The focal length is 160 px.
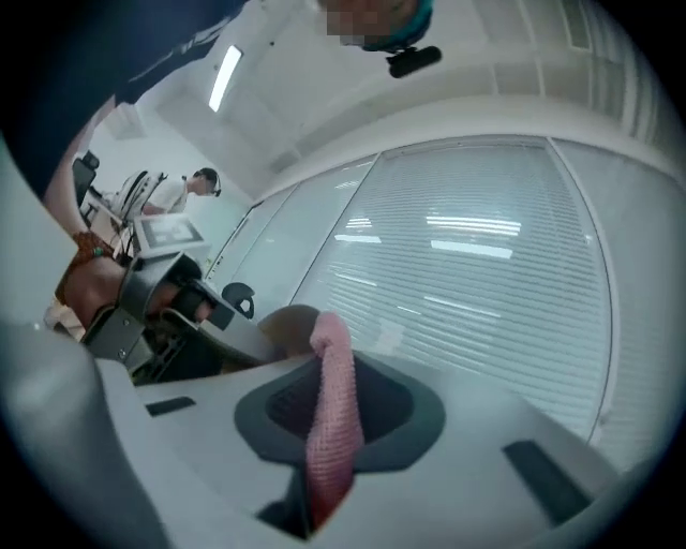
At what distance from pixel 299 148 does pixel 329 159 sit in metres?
1.40

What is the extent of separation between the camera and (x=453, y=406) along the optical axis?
10.10 inches

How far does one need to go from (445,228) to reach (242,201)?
3.69 metres

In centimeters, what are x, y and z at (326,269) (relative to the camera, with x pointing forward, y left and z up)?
(70.2, 7.3, 0.8)

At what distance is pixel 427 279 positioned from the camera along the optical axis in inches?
17.53

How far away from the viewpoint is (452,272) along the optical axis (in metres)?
0.41

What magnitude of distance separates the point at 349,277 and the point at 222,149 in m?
3.58

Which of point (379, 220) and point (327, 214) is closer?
point (379, 220)

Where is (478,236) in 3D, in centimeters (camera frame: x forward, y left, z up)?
(40.8, -41.9, 10.9)

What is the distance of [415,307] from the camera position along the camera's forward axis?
42.8cm

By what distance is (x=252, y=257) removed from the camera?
133.0cm

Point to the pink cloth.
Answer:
(331, 374)

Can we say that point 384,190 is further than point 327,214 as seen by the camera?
No

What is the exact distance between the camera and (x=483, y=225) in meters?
0.41

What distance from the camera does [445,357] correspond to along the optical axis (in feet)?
1.06

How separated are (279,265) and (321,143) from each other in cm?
247.3

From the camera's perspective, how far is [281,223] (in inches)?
52.77

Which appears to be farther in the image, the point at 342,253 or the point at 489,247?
the point at 342,253
